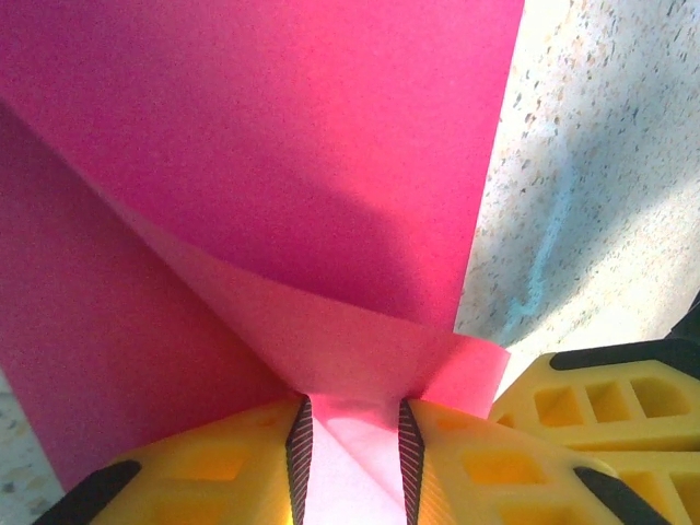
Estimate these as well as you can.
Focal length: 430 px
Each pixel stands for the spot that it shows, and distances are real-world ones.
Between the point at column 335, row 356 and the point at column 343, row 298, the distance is 1.3 centimetres.
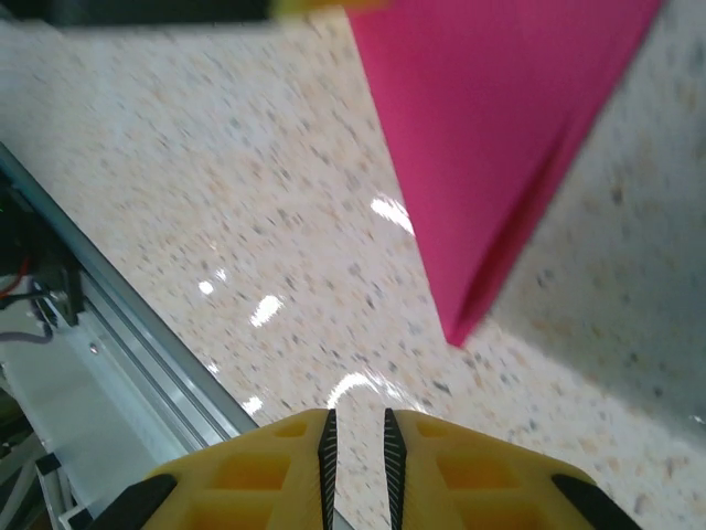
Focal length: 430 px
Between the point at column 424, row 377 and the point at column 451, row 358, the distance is 1.3 centimetres.
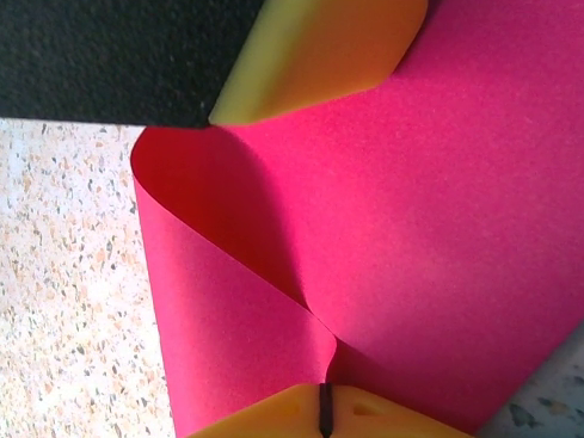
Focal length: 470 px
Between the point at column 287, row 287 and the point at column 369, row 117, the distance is 3.9 centimetres.
